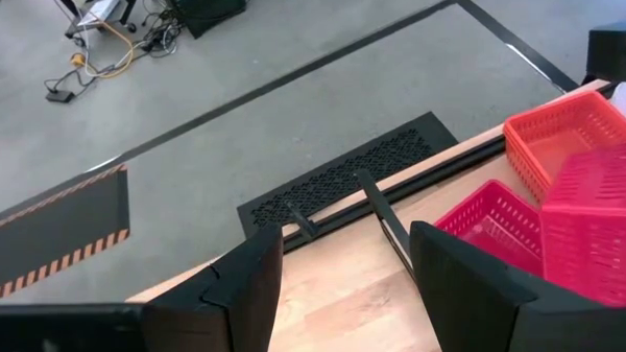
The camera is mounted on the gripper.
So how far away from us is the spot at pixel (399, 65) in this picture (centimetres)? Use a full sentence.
The depth at the spot at pixel (399, 65) is 183 cm.
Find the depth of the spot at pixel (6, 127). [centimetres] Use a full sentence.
Relative to the camera, the spot at pixel (6, 127) sits at a depth of 258 cm.
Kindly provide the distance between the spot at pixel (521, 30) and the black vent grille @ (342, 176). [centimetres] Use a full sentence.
Between the spot at pixel (521, 30) and the black vent grille @ (342, 176), the distance is 151 cm.
